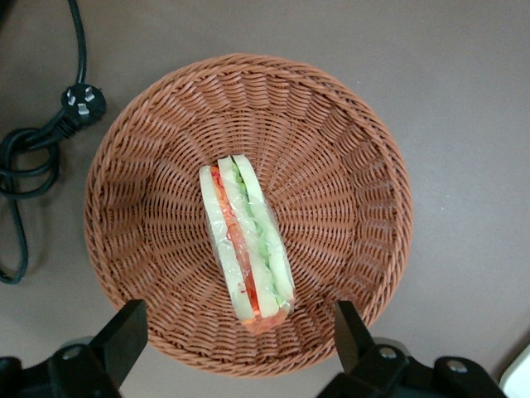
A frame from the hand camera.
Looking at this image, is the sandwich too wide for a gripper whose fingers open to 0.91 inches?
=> yes
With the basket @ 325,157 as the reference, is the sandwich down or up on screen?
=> down
